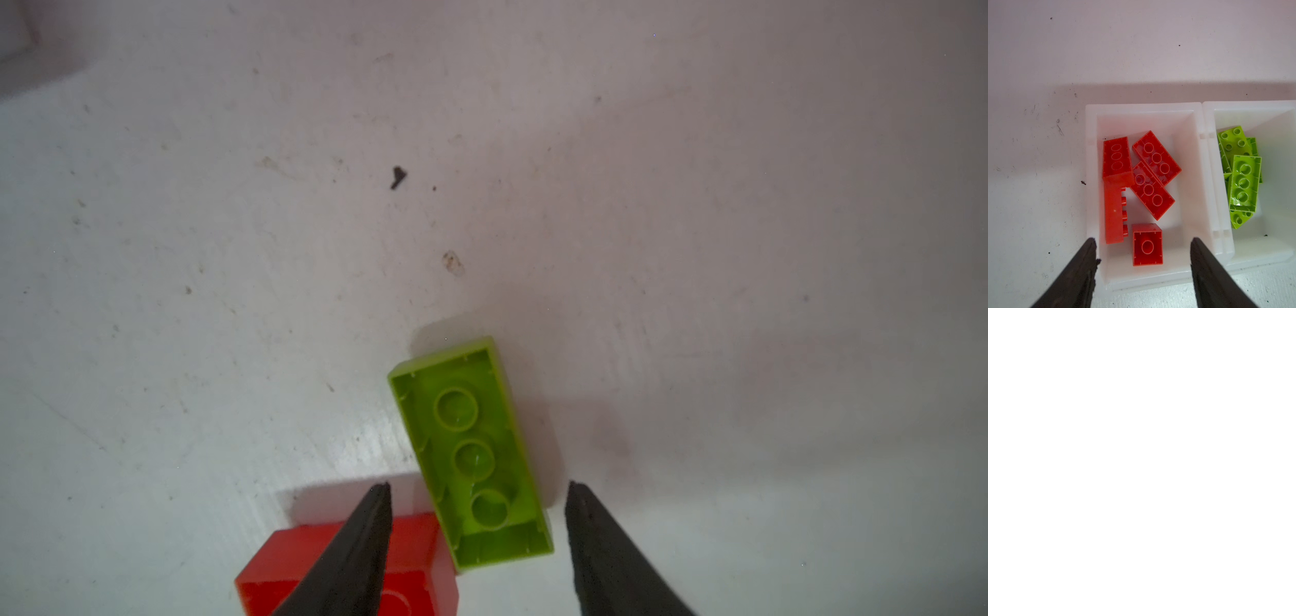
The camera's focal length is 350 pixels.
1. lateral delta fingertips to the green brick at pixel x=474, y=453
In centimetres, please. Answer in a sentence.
With respect to the gripper tips, the lateral displacement of the green brick at pixel x=474, y=453 is 0.1 cm right.
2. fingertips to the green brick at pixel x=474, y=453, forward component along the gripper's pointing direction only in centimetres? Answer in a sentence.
To be level with the green brick at pixel x=474, y=453, the gripper must still advance 1.4 cm.
